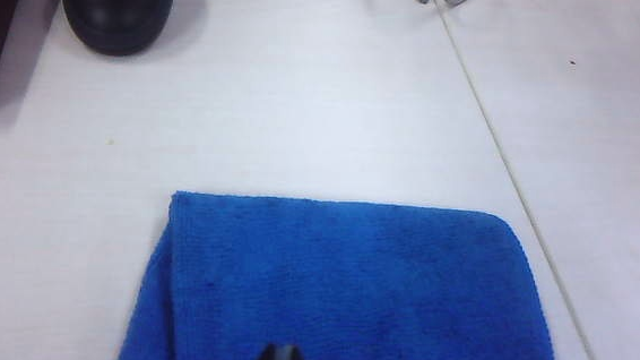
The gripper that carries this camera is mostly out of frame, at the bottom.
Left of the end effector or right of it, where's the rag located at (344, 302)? Right.
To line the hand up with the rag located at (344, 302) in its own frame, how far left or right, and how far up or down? 1.3 cm to the right, then 7.8 cm down.
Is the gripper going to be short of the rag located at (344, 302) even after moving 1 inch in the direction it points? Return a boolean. True
